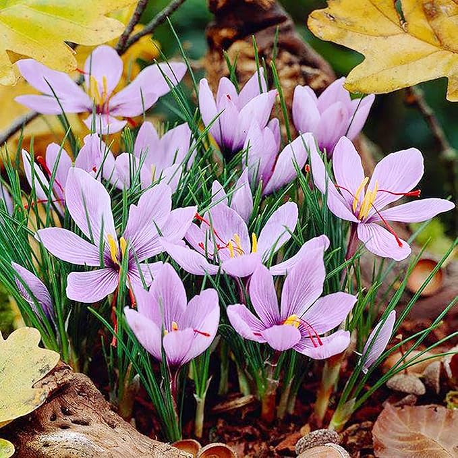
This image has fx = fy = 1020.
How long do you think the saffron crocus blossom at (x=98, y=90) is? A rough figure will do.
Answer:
3 inches
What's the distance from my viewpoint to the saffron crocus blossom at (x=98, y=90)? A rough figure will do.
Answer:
19 inches
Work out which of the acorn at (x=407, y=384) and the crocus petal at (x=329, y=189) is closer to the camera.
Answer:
the crocus petal
